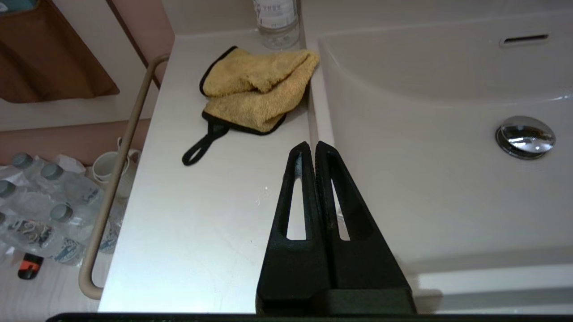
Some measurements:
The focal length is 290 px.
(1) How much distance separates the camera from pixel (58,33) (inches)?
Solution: 19.0 inches.
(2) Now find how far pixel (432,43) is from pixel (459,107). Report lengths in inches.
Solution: Somewhere around 4.2 inches.
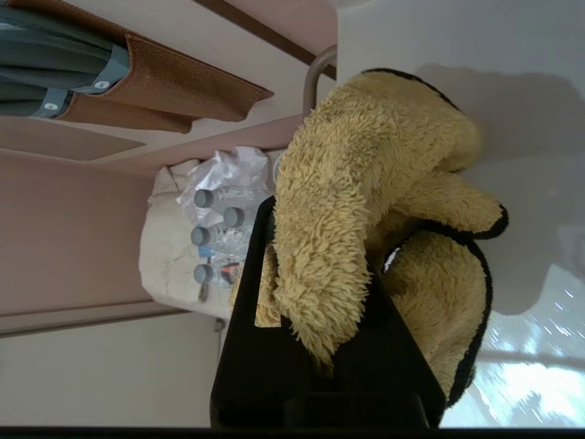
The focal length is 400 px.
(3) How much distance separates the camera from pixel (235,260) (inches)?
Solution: 28.2 inches.
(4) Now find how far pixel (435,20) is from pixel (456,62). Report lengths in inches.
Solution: Somewhere around 1.5 inches.
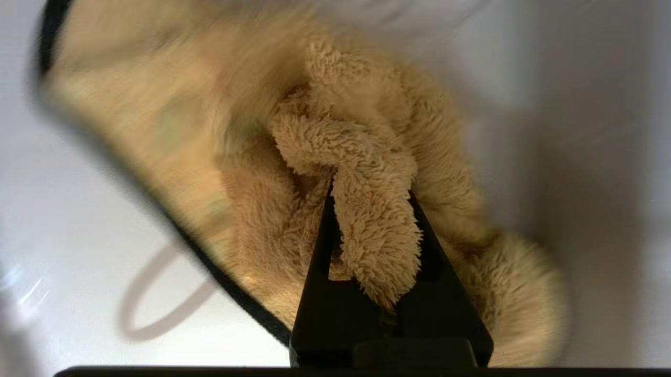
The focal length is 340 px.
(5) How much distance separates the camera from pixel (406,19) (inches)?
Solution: 4.4 inches.
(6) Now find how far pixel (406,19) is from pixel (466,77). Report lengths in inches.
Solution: Somewhere around 1.1 inches.
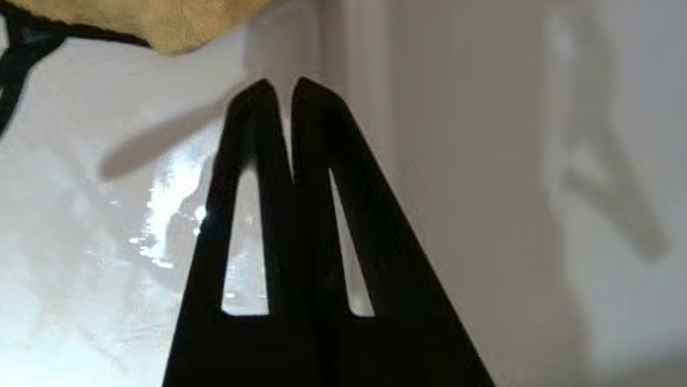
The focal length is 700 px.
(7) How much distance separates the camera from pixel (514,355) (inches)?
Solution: 13.6 inches.
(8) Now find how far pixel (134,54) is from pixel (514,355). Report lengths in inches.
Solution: Somewhere around 8.6 inches.
